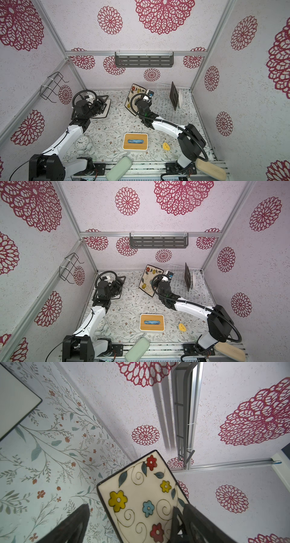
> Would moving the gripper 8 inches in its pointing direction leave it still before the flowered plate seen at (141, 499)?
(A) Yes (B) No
B
